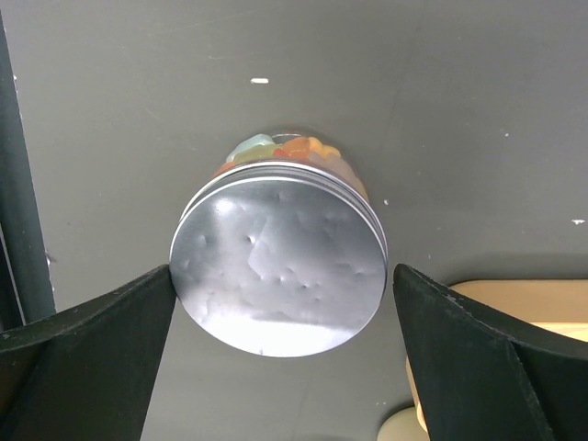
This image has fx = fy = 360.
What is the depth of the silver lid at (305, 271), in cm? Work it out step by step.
Real size ~ 8.3 cm
Opposite edges: (206, 184), (366, 324)
Size in pixels = sqrt((366 - 206)**2 + (324 - 184)**2) = 213 px
Distance = focal length * real size / size in pixels = 360 * 8.3 / 213 = 14.0 cm
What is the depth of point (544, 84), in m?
0.163
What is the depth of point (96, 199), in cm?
20.0
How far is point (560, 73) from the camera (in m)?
0.160
